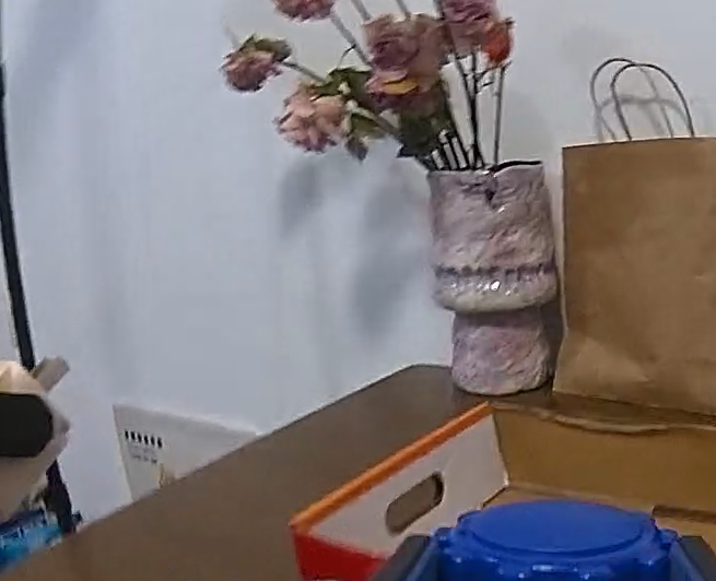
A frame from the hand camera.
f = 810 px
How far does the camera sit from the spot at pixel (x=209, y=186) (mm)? 1256
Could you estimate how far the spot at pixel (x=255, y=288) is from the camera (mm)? 1232
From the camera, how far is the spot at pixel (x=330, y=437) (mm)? 795
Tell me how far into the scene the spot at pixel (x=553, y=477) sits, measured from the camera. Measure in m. 0.580
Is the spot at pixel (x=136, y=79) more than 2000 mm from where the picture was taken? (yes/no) No.
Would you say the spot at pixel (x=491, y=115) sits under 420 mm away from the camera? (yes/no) No.
